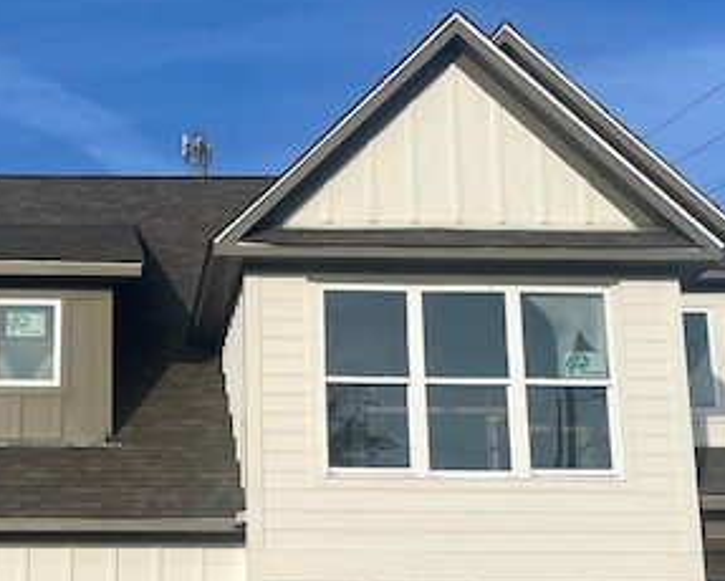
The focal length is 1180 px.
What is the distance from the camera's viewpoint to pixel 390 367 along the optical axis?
1044 centimetres

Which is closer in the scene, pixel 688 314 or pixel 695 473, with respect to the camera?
pixel 695 473

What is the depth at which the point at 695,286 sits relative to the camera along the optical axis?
43.3 feet

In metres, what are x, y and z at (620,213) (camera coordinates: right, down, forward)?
(2.28, -0.66, 11.09)

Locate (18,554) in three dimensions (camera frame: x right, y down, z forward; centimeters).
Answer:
(-298, 229, 990)

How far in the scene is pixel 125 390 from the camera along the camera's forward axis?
468 inches

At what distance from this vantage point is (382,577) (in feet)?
32.1

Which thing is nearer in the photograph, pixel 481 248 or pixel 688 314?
pixel 481 248

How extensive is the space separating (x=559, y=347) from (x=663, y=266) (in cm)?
119

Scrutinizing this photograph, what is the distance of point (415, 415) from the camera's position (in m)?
10.3

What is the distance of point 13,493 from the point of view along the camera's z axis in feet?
32.9

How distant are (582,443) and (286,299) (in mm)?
2859

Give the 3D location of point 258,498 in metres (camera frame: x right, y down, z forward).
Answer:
(-0.86, 1.75, 9.84)

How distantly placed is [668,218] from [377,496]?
3563 mm

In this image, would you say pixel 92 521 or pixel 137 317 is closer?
pixel 92 521

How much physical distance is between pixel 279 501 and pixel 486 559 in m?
1.81

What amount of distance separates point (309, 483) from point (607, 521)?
2552 mm

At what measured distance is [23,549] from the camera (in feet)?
32.5

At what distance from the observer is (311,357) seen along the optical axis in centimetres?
1033

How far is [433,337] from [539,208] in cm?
154

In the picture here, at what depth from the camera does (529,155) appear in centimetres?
1118
